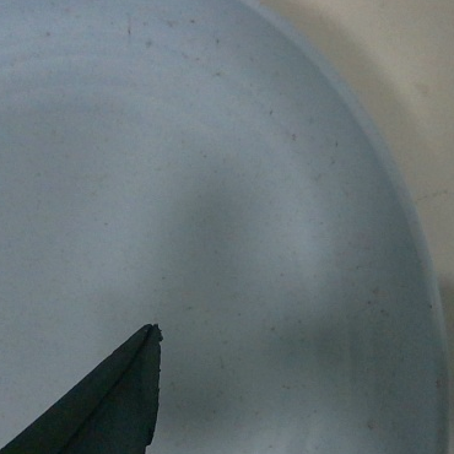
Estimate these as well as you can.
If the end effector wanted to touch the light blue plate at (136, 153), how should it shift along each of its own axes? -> Should be 5.3 cm to the left, 1.8 cm up and 4.9 cm forward.
